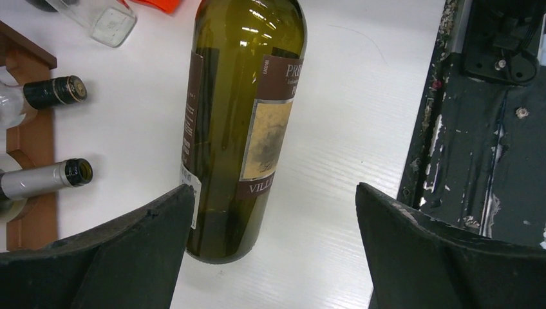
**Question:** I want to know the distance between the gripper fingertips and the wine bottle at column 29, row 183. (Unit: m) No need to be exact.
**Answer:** 0.26 meters

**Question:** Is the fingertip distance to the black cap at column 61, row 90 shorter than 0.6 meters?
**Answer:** yes

